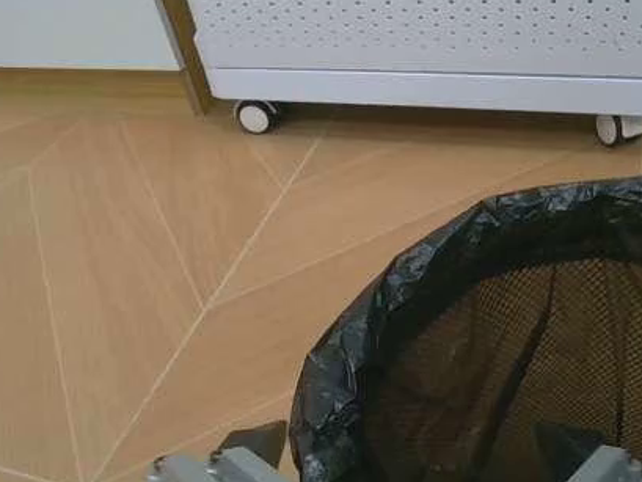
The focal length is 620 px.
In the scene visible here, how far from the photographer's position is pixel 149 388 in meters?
0.56

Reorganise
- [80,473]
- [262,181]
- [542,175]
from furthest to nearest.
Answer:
[262,181], [542,175], [80,473]

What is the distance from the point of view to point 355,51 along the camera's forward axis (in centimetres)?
72.4

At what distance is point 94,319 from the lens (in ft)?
2.13

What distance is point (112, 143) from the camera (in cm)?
92.6

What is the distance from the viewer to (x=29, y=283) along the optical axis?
28.19 inches

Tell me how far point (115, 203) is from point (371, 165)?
324 mm

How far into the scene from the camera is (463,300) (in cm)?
26.6

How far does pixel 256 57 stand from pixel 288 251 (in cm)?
26.3

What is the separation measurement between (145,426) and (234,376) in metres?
0.09

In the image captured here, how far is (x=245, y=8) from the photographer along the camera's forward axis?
743mm

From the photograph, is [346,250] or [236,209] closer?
[346,250]

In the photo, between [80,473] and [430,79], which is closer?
[80,473]

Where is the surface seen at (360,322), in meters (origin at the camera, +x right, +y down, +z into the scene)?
(0.014, 0.029, 0.220)

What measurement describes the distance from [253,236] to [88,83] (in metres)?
0.48

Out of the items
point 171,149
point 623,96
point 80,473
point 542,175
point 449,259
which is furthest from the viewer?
point 171,149

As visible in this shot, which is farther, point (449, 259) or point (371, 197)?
point (371, 197)

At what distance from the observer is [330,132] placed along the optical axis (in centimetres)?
84.2

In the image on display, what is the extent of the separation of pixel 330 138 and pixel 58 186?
366mm

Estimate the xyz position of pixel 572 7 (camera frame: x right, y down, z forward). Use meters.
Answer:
(0.248, -0.230, 0.604)

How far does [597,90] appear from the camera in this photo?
25.35 inches

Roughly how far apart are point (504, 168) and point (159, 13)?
48.1cm

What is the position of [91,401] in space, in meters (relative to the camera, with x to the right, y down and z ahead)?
(-0.205, 0.145, 0.567)
